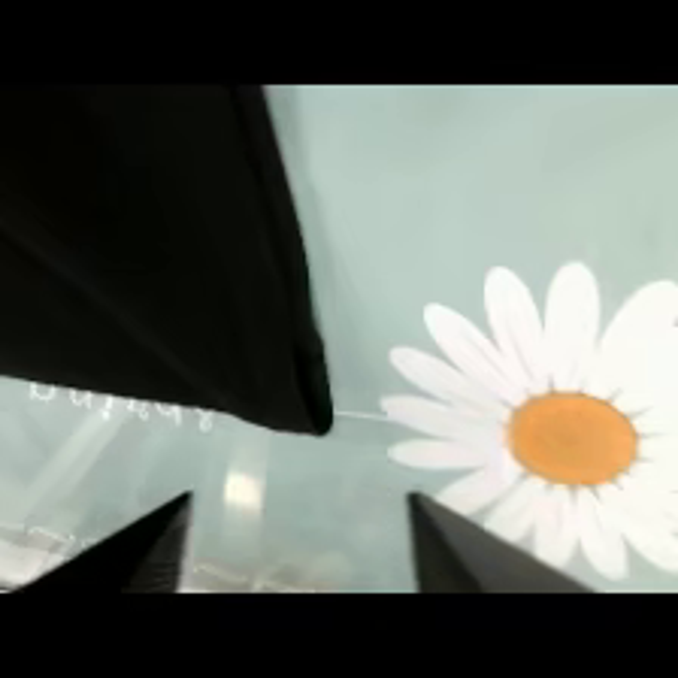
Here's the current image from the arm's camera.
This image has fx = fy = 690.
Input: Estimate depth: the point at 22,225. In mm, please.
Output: About 245 mm from the camera.
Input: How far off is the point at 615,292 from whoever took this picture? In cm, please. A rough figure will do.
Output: 19 cm from the camera.
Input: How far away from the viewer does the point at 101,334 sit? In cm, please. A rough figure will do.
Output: Approximately 27 cm.
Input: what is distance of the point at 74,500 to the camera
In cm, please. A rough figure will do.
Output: I'd estimate 36 cm.
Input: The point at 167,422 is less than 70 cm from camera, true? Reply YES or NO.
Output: YES
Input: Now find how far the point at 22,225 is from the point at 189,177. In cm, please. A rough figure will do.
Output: Straight line: 7 cm.
